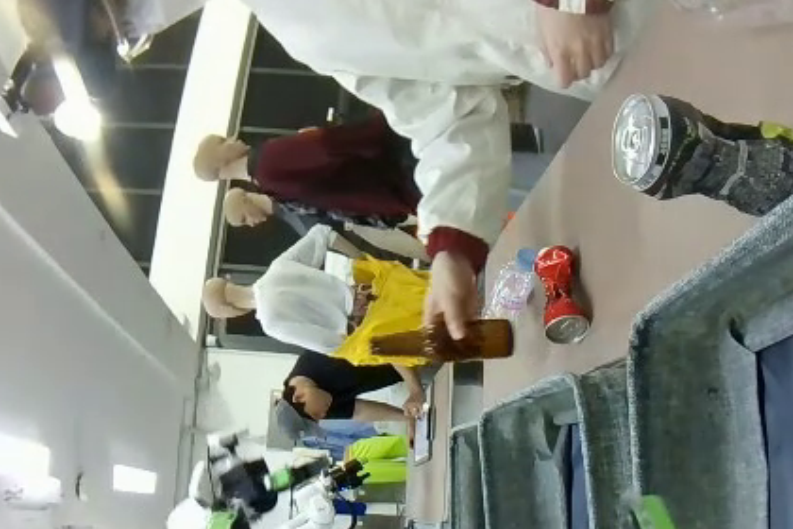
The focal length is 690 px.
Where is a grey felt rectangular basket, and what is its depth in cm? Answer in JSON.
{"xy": [527, 461], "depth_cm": 79.8}
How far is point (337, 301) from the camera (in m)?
2.819
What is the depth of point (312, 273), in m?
2.802
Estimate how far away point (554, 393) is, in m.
0.654
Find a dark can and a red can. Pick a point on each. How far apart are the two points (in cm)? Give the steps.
Dark can: at (674, 153), depth ~ 35.4 cm
Red can: at (565, 324), depth ~ 78.3 cm
Gap across the image ~ 9.0 cm
Depth gap = 78.3 - 35.4 = 42.9 cm
Total distance = sqrt(gap across the image**2 + depth gap**2) = sqrt(9.0**2 + 42.9**2) = 43.8 cm
